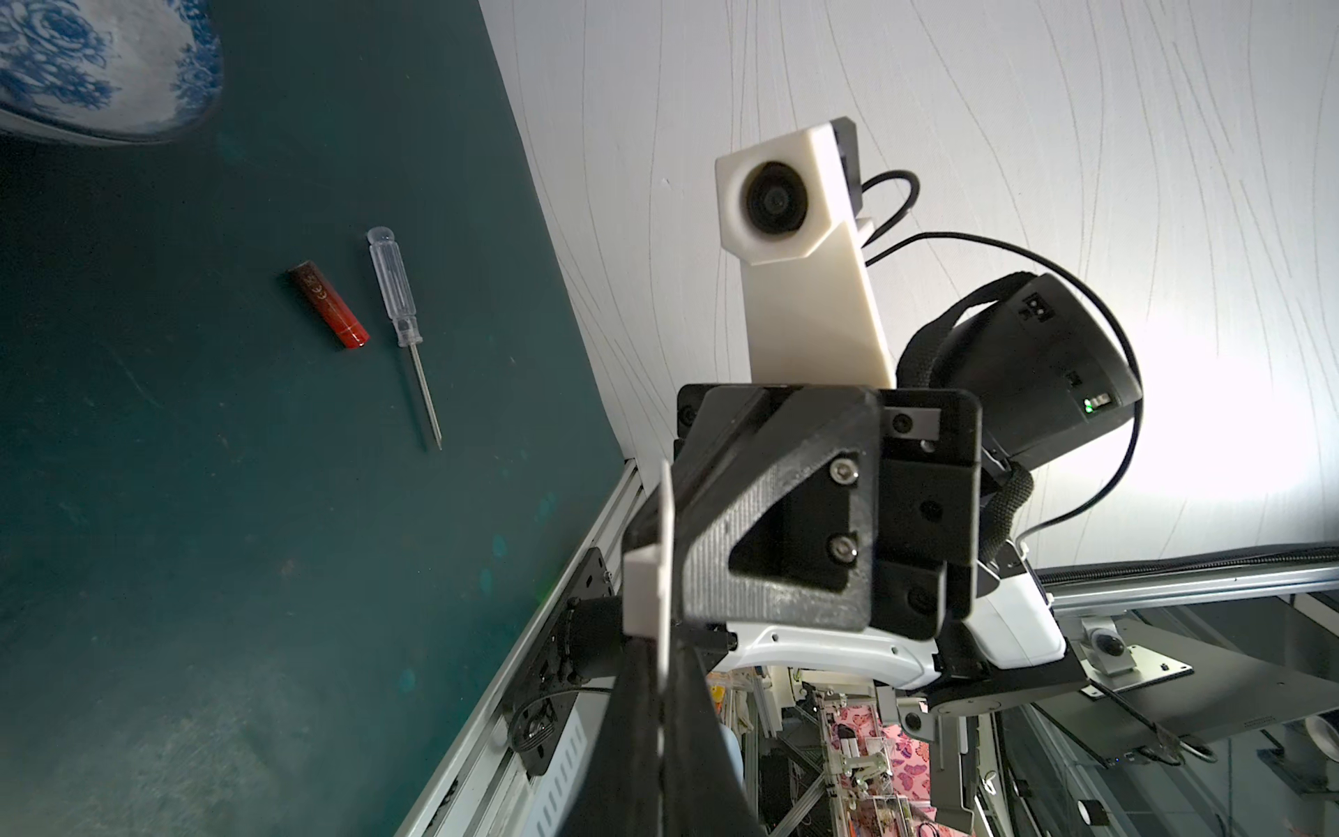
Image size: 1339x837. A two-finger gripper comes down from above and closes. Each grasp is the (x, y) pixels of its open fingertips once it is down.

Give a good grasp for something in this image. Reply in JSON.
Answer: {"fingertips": [[291, 342], [358, 291]]}

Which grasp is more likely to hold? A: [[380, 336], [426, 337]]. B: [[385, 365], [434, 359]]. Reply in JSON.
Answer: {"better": "A", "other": "slips"}

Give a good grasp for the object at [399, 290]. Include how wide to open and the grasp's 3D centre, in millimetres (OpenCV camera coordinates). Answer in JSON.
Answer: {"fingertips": [[352, 251], [407, 262]], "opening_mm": 45, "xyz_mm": [-187, -93, 312]}

